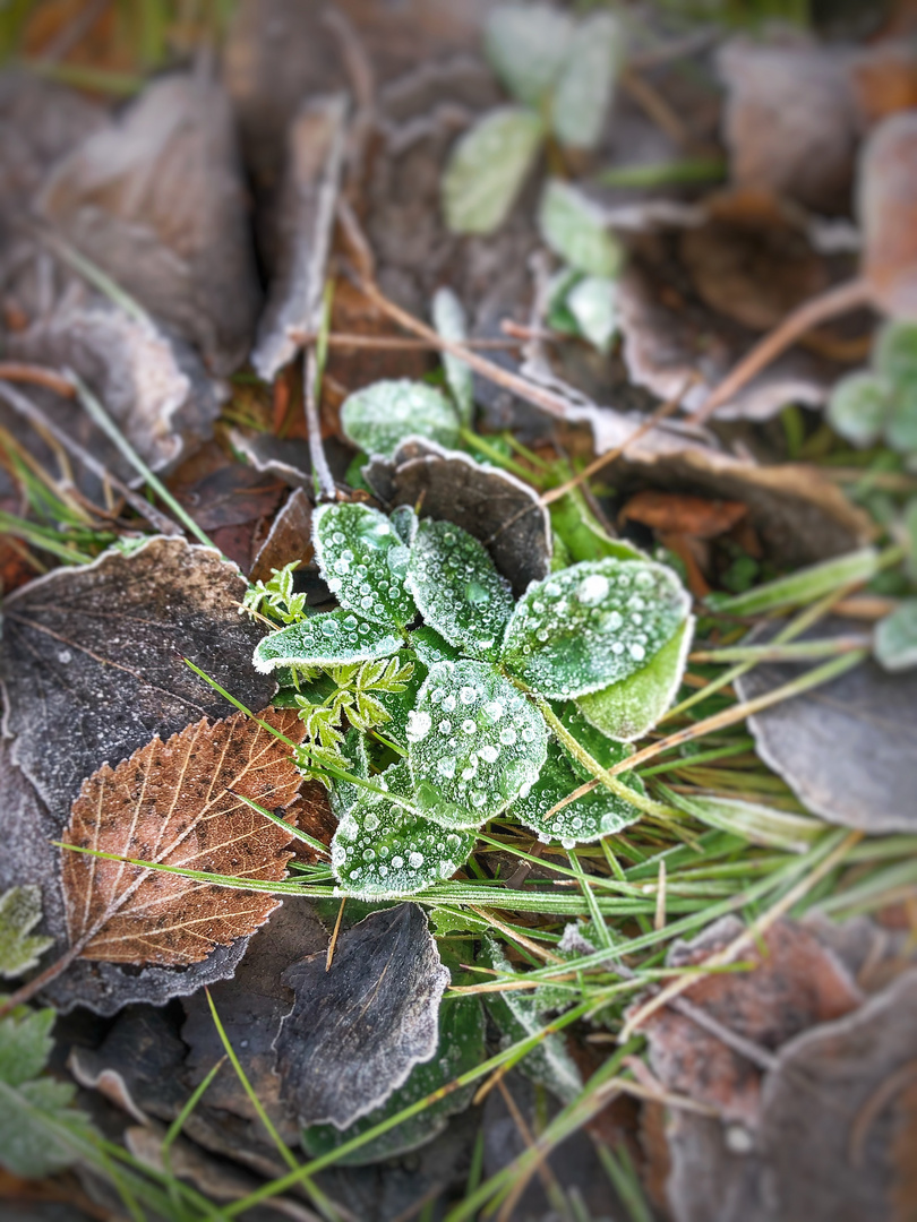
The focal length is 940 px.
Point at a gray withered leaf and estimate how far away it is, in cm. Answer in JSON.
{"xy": [166, 214], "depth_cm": 17.2}
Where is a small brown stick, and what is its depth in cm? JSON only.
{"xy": [783, 340], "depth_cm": 13.9}
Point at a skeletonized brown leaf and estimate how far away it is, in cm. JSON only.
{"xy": [182, 835], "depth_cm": 13.2}
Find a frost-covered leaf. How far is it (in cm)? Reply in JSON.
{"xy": [362, 1017], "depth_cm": 13.1}
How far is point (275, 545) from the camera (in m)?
0.139
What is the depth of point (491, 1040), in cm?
13.2
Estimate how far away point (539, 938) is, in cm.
13.5
